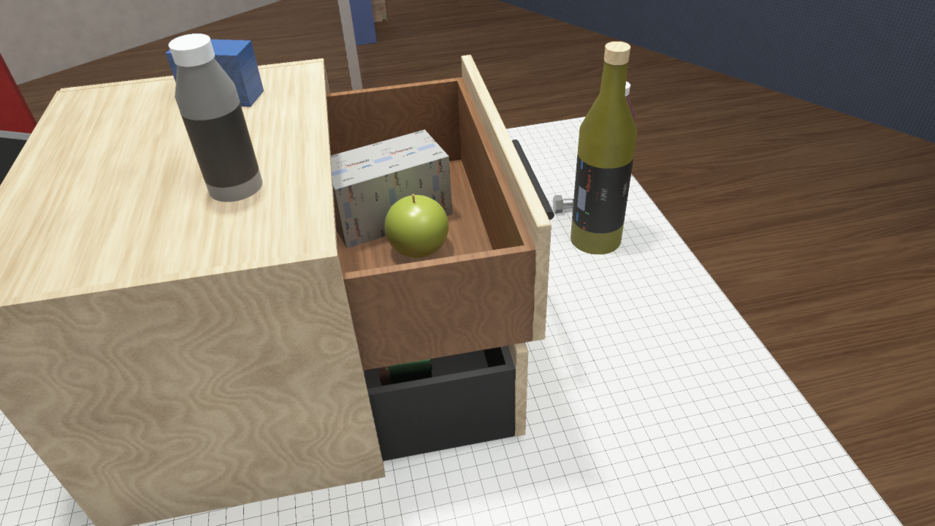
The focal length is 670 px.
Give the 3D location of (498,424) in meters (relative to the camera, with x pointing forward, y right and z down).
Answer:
(0.721, 0.034, 0.175)

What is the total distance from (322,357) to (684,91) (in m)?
2.997

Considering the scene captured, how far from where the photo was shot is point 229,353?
55.7cm

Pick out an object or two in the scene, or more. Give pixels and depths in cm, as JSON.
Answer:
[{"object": "battery", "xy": [405, 372], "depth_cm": 77.9}, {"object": "bottle", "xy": [214, 120], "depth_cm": 52.3}]

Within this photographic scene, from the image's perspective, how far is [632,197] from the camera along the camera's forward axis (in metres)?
1.085

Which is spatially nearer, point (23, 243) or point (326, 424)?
point (23, 243)

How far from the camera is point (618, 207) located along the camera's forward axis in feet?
3.052

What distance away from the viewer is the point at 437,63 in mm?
3531

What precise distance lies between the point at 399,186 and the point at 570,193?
441mm

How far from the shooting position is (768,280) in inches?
86.15

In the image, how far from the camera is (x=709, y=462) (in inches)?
28.25

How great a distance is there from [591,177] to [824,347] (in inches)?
56.37

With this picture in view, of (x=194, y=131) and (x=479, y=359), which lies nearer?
(x=194, y=131)

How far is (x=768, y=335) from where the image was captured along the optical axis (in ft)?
6.583

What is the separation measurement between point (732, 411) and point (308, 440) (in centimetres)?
47.4

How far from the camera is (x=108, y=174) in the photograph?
0.613 meters

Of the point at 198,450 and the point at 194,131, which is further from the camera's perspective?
the point at 198,450

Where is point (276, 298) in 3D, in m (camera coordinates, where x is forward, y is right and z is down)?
(0.528, -0.151, 0.028)
